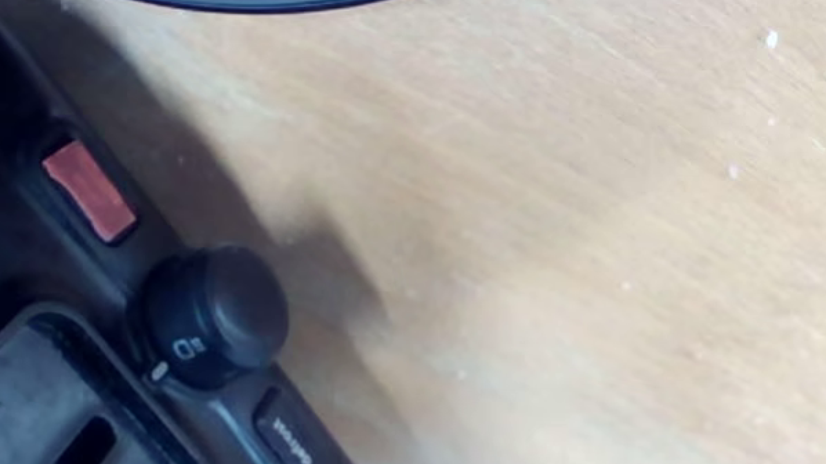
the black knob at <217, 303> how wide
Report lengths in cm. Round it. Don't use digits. four centimetres
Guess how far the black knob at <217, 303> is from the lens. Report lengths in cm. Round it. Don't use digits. twenty-six centimetres
